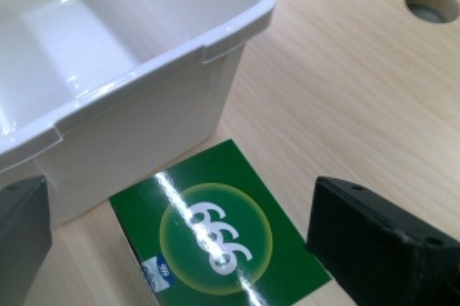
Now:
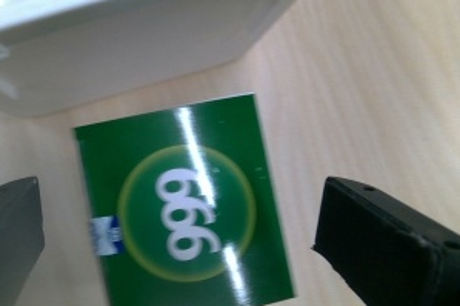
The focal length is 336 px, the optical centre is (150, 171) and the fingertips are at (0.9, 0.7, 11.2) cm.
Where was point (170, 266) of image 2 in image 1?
[217, 283]
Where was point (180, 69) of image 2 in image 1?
[172, 153]
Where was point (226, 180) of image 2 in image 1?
[238, 204]
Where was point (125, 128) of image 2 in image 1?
[146, 186]
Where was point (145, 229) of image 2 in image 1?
[188, 257]
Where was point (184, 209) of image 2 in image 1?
[213, 232]
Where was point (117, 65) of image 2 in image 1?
[127, 151]
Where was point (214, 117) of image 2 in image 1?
[211, 161]
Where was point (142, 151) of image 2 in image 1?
[165, 199]
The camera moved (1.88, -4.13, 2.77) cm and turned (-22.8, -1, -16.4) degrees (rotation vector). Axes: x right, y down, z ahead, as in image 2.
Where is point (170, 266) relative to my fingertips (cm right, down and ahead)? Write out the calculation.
Same point in image 1: (217, 283)
Lens distortion: small
Without the rotation = (217, 283) rotated by (22.8, 1, 16.4) degrees = (205, 161)
Parallax in y = 161 - 266 = -105 px
Pixels from centre = 161 - 171 = -10 px
Depth = (focal length * move down - pixels from centre * move ahead) / parallax = (336 * (-4.13) - (-10) * 2.77) / (-105) = (-1387.68 - (-27.7)) / (-105) = -1359.98 / (-105) = 13.0 cm
Right of the camera = (x - centre x) * depth / focal length = (170 - 150) * 13.0 / 336 = 0.8 cm
Down from the camera = (y - centre y) * depth / focal length = (266 - 171) * 13.0 / 336 = 3.7 cm
From the fingertips = (right, down, depth) - fingertips = (0.8, 3.7, 13.0) - (0.9, 0.7, 11.2) = (-0.1, 3.0, 1.8) cm
Between the fingers? no
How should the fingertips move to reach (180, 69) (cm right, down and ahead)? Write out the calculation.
Same point in image 1: (172, 153)
Lens distortion: small
Without the rotation = (172, 153) rotated by (22.8, 1, 16.4) degrees = (206, 19)
Parallax in y = 19 - 69 = -50 px
Pixels from centre = 19 - 171 = -152 px
Depth = (focal length * move down - pixels from centre * move ahead) / parallax = (336 * (-4.13) - (-152) * 2.77) / (-50) = (-1387.68 - (-421.04)) / (-50) = -966.64 / (-50) = 19.3 cm
Right of the camera = (x - centre x) * depth / focal length = (180 - 150) * 19.3 / 336 = 1.7 cm
Down from the camera = (y - centre y) * depth / focal length = (69 - 171) * 19.3 / 336 = -5.9 cm
From the fingertips = (right, down, depth) - fingertips = (1.7, -5.9, 19.3) - (0.9, 0.7, 11.2) = (0.8, -6.6, 8.1) cm
Between the fingers? no
